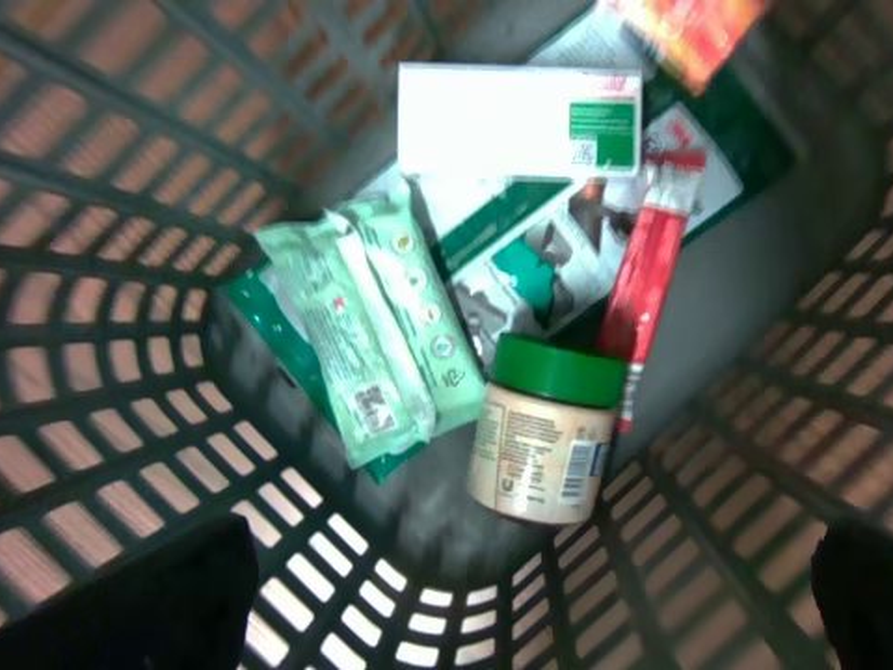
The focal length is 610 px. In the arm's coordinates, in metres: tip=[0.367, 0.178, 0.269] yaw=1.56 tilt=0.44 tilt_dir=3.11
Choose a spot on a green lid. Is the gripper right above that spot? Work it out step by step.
Green lid: at (566, 375)
Where the gripper would land: (522, 402)
Error right in the image ≈ 0.019 m
Error up in the image ≈ 0.013 m
Image right, in the arm's axes = (cos(yaw), sin(yaw)) = (cos(1.56), sin(1.56)) = (0.011, 1.000)
Image up, in the arm's axes = (-sin(yaw), cos(yaw)) = (-1.000, 0.011)
Move = error right × image right + error up × image up = 0.019 × (0.011, 1.000) + 0.013 × (-1.000, 0.011) = (-0.013, 0.019) m
New position = tip + move = (0.367, 0.178) + (-0.013, 0.019) = (0.354, 0.197) m
Distance to move = √((-0.013)² + 0.019²) = 0.023 m
Lined up (within 0.02 m)? 0.023 ≥ 0.02, so no
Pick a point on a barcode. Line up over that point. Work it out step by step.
Barcode: at (583, 455)
Where the gripper would land: (522, 402)
Error right in the image ≈ 0.028 m
Error up in the image ≈ -0.025 m
Image right, in the arm's axes = (cos(yaw), sin(yaw)) = (cos(1.56), sin(1.56)) = (0.011, 1.000)
Image up, in the arm's axes = (-sin(yaw), cos(yaw)) = (-1.000, 0.011)
Move = error right × image right + error up × image up = 0.028 × (0.011, 1.000) + (-0.025) × (-1.000, 0.011) = (0.025, 0.028) m
New position = tip + move = (0.367, 0.178) + (0.025, 0.028) = (0.392, 0.206) m
Distance to move = √(0.025² + 0.028²) = 0.038 m
Lined up already (within 0.02 m)? 0.038 ≥ 0.02, so no
